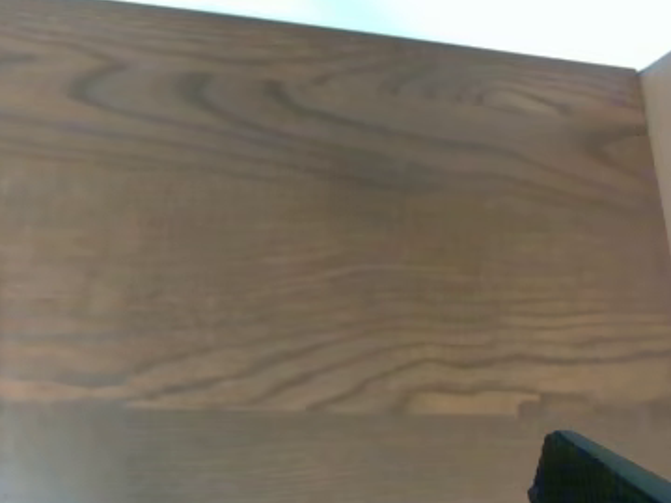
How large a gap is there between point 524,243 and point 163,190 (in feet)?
1.066

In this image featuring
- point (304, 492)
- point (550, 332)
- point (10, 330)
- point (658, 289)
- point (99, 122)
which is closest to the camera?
point (10, 330)

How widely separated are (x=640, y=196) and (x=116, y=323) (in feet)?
1.657

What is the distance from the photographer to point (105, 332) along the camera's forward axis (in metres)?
0.438

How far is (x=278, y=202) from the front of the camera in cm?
51.2

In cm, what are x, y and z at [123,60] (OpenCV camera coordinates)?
(-18.4, -16.6, 50.5)

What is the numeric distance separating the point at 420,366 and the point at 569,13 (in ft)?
1.139

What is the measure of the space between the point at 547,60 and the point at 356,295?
1.068 ft

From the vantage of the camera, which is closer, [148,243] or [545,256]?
[148,243]

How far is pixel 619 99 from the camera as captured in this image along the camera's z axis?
0.658 meters

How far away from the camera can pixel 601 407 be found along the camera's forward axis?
1.815ft

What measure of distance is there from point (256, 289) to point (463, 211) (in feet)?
0.671

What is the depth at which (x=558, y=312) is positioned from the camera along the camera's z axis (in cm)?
56.7

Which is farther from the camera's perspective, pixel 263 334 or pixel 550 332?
pixel 550 332

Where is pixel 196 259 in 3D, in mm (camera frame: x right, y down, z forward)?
(-112, 7, 476)

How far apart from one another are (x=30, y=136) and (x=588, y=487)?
1.588 ft

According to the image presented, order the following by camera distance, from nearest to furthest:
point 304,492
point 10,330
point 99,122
point 10,330
point 304,492
point 99,122

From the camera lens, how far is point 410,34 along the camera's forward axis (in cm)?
59.9

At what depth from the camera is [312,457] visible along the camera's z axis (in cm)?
46.2

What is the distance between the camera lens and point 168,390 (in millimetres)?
442

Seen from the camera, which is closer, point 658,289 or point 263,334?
point 263,334

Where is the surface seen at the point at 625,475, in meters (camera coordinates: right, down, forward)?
(0.036, 0.028, 0.082)

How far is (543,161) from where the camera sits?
60.8 centimetres
